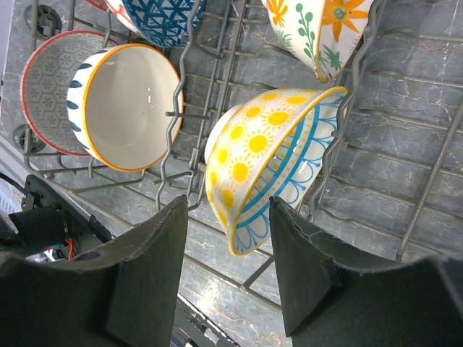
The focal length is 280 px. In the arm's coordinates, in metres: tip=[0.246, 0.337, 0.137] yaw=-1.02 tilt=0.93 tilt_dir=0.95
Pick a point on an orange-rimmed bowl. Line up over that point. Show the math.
Orange-rimmed bowl: pixel (130, 108)
Going straight down, the gripper lands at: (231, 205)
Gap right in the picture: about -0.141 m
Gap up in the picture: about 0.072 m
Picture right, in the arm's axes = (cos(yaw), sin(yaw)) = (cos(-1.02), sin(-1.02)) = (0.523, -0.852)
Picture up, in the arm's axes = (-sin(yaw), cos(yaw)) = (0.852, 0.523)
Move = gap right * picture right + gap up * picture up = -0.141 * (0.523, -0.852) + 0.072 * (0.852, 0.523) = (-0.012, 0.158) m
Goal = tip + move = (0.246, 0.337) + (-0.012, 0.158) = (0.234, 0.495) m
Length of the move = sqrt((-0.012)^2 + 0.158^2) = 0.158 m
Already lined up (within 0.02 m)? 0.158 >= 0.02, so no
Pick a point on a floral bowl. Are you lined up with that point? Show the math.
Floral bowl: pixel (318, 28)
Going straight down, the gripper lands at: (231, 205)
Gap right in the picture: about 0.044 m
Gap up in the picture: about 0.088 m
Picture right, in the arm's axes = (cos(yaw), sin(yaw)) = (cos(-1.02), sin(-1.02)) = (0.523, -0.852)
Picture up, in the arm's axes = (-sin(yaw), cos(yaw)) = (0.852, 0.523)
Move = gap right * picture right + gap up * picture up = 0.044 * (0.523, -0.852) + 0.088 * (0.852, 0.523) = (0.098, 0.009) m
Goal = tip + move = (0.246, 0.337) + (0.098, 0.009) = (0.344, 0.346) m
Length of the move = sqrt(0.098^2 + 0.009^2) = 0.098 m
Lined up (within 0.02 m)? 0.098 >= 0.02, so no
